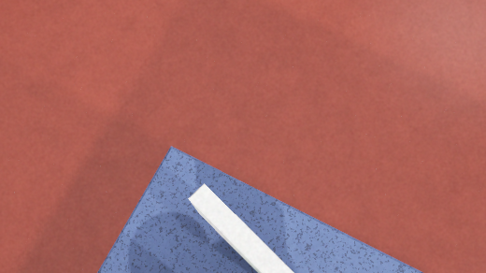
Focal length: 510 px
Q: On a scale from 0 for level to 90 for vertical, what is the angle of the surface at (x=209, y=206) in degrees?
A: 0 deg
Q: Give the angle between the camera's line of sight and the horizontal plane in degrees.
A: 72 deg
